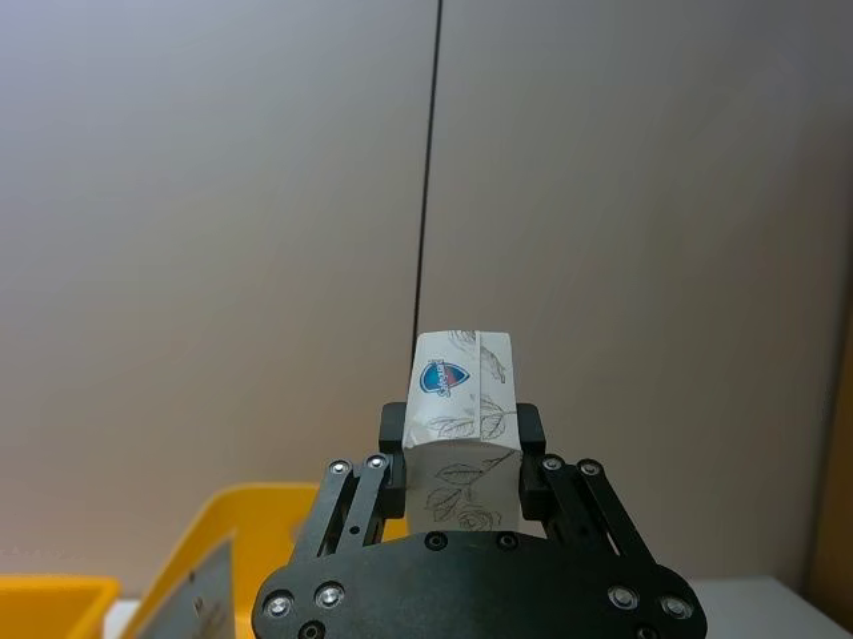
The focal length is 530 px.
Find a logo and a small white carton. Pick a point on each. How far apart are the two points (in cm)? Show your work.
Logo: at (440, 376), depth ≈ 16.7 cm
Small white carton: at (460, 435), depth ≈ 15.0 cm
Offset in the image plane ≈ 1.6 cm
Depth offset = 16.7 − 15.0 = 1.7 cm
Straight-line distance = √(offset in the image plane² + depth offset²) = √(1.6² + 1.7²) = 2.3 cm
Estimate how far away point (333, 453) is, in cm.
47.8
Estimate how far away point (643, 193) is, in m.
0.497
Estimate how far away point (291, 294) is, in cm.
45.7
